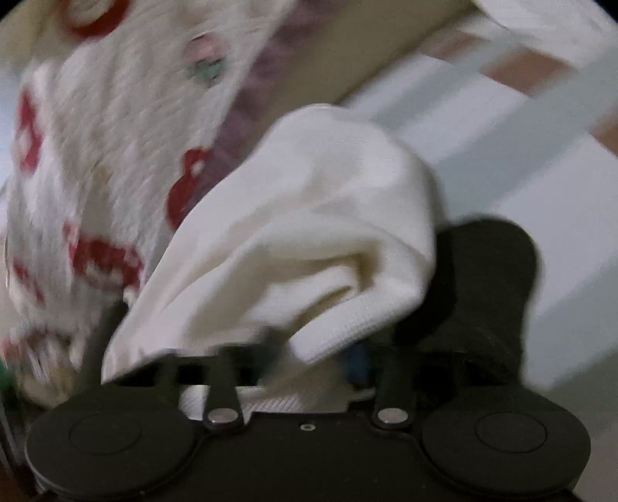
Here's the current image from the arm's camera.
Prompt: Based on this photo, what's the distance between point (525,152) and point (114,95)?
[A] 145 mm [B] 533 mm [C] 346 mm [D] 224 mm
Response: B

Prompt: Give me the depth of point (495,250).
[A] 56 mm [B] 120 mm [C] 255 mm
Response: B

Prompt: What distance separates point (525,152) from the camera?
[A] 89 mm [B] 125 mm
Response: B

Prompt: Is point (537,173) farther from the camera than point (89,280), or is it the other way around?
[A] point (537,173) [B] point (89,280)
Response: B

